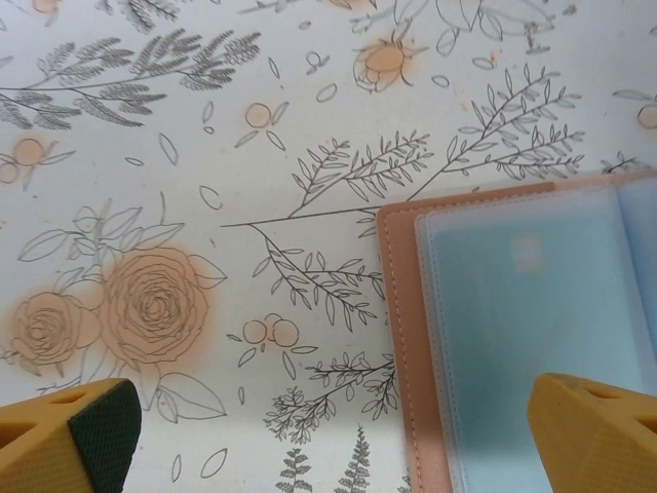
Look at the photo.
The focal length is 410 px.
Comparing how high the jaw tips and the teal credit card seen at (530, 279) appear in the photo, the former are lower.
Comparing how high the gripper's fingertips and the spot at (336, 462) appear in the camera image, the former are higher.
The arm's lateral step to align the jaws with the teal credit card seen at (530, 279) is 63 millimeters right.
